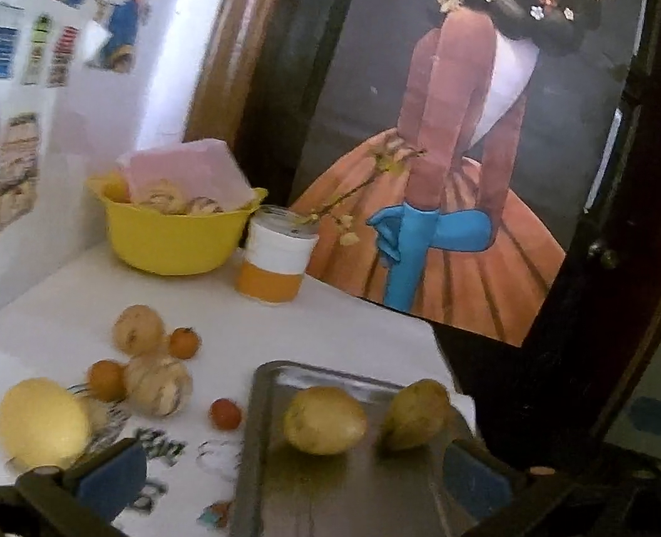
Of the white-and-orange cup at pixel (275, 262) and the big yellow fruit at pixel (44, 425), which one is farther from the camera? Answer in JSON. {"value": "white-and-orange cup"}
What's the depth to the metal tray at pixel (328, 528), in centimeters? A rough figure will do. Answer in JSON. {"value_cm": 26}
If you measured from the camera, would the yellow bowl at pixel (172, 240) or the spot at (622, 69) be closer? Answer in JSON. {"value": "yellow bowl at pixel (172, 240)"}
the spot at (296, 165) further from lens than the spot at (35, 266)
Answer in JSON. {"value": true}
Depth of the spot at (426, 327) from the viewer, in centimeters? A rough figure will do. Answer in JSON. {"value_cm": 66}
